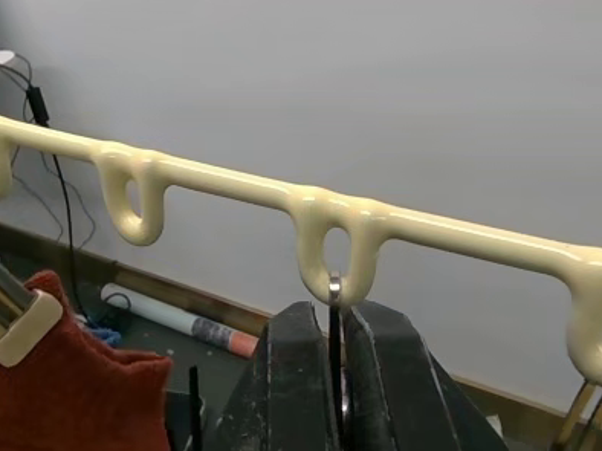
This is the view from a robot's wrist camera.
The spot at 20,288 has a depth from the camera of 13.2 cm.
The spot at 390,415 lies at roughly 6.8 cm from the camera.
The depth of the spot at 284,379 is 7.3 cm.
